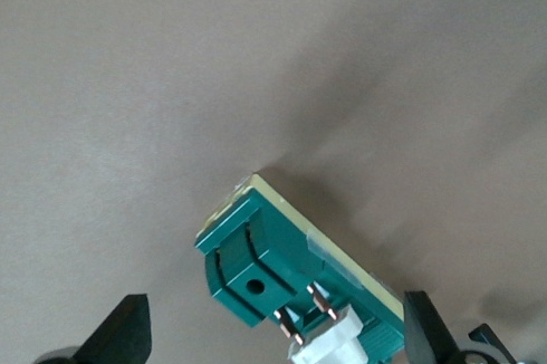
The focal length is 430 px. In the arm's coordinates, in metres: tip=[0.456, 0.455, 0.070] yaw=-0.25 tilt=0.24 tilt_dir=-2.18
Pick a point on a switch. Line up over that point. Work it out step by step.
Switch: at (281, 276)
Going straight down, the gripper lands at: (289, 240)
Offset right in the picture ≈ -0.003 m
Offset up in the picture ≈ -0.012 m
Picture right, in the arm's axes = (cos(yaw), sin(yaw)) = (cos(-0.25), sin(-0.25)) = (0.969, -0.247)
Picture up, in the arm's axes = (-sin(yaw), cos(yaw)) = (0.247, 0.969)
Move = offset right × picture right + offset up × picture up = -0.003 × (0.969, -0.247) + (-0.012) × (0.247, 0.969) = (-0.006, -0.011) m
New position = tip + move = (0.456, 0.455) + (-0.006, -0.011) = (0.450, 0.444) m
Distance to move = √((-0.006)² + (-0.011)²) = 0.013 m
Lined up before the move (within 0.02 m)? 0.013 < 0.02, so yes
